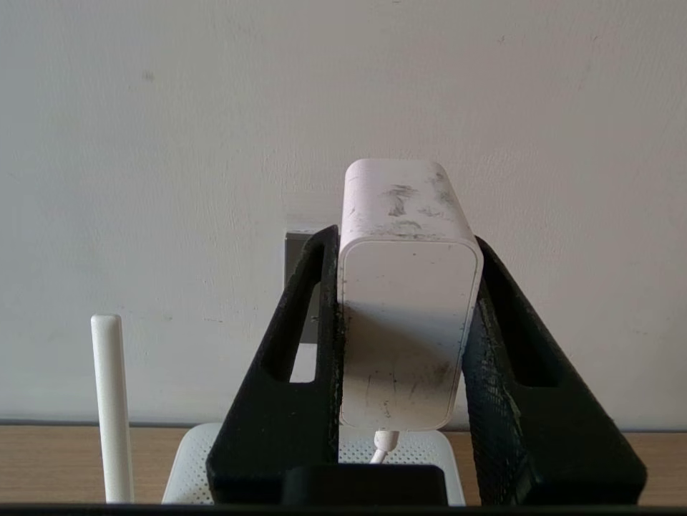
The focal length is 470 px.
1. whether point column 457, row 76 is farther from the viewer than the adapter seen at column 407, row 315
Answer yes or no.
yes
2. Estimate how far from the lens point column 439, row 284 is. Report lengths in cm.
9.4 cm
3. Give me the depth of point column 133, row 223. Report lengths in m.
0.288 m
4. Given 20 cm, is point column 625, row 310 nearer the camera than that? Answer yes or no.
no
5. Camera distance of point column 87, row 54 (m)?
0.242 m
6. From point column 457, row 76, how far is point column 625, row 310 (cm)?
23.4 cm
